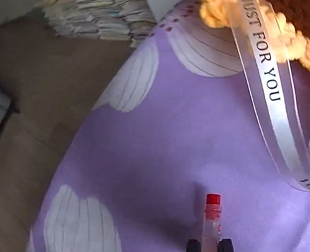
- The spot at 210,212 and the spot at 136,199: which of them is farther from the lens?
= spot at 136,199
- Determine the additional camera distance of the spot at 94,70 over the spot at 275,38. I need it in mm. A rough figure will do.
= 951
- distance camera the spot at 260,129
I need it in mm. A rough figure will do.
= 134
